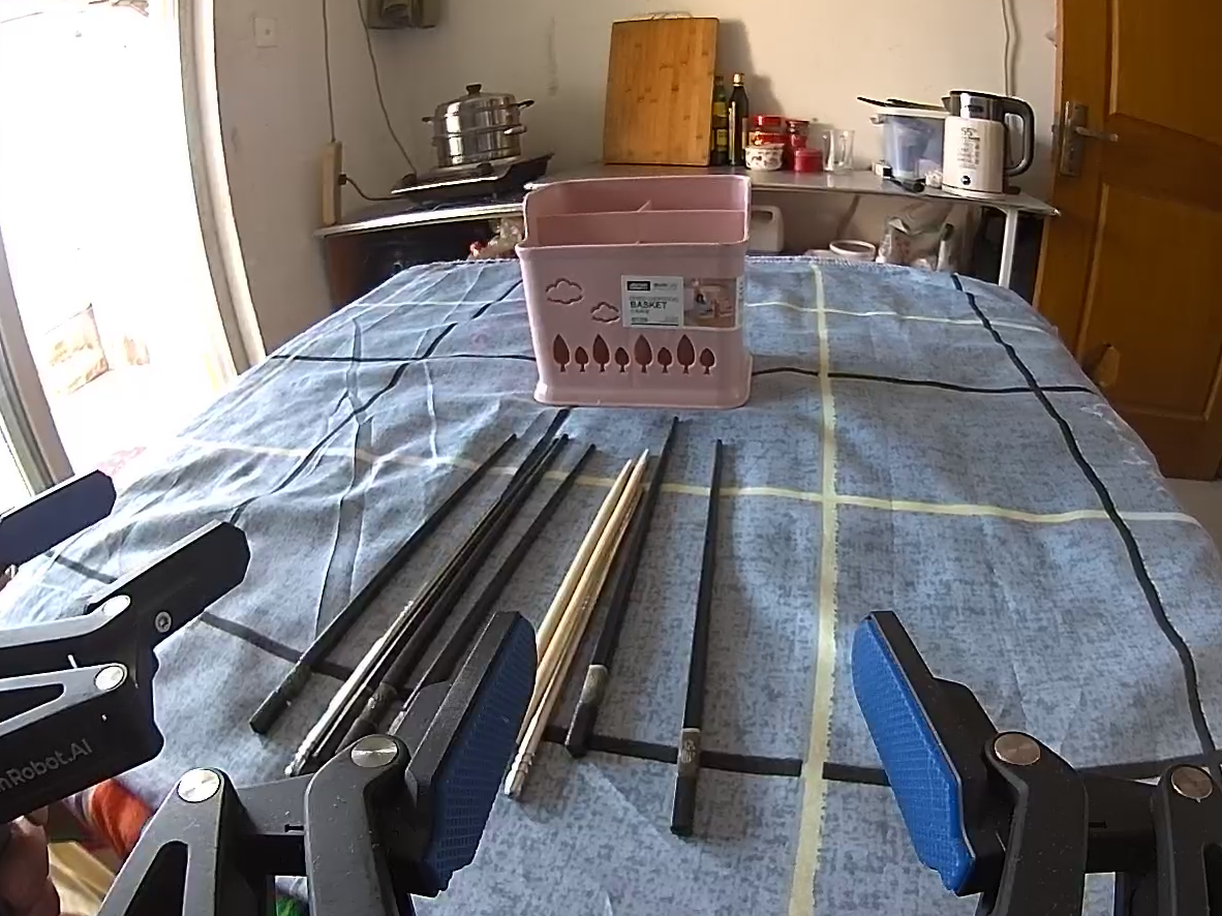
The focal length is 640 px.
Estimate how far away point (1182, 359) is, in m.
1.34
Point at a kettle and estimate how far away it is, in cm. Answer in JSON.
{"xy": [978, 164], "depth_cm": 114.9}
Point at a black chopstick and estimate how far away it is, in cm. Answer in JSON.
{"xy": [684, 794], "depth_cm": 18.5}
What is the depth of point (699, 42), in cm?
145.2
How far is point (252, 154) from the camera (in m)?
1.16
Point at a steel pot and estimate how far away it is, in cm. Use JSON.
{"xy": [478, 127], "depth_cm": 140.8}
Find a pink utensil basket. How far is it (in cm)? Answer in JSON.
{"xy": [633, 267], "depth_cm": 37.5}
